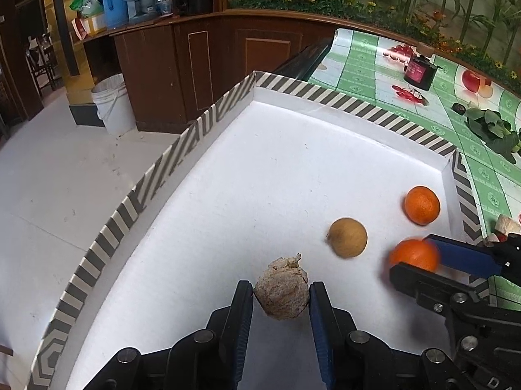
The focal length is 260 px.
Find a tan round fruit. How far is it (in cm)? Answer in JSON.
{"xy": [348, 236], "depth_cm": 14.9}
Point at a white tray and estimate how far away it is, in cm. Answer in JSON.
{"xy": [288, 165], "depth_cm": 20.2}
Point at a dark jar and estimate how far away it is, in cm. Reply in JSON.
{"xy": [419, 74], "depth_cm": 36.4}
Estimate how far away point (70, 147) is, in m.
1.37
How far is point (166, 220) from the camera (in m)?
0.16
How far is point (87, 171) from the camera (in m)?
1.24
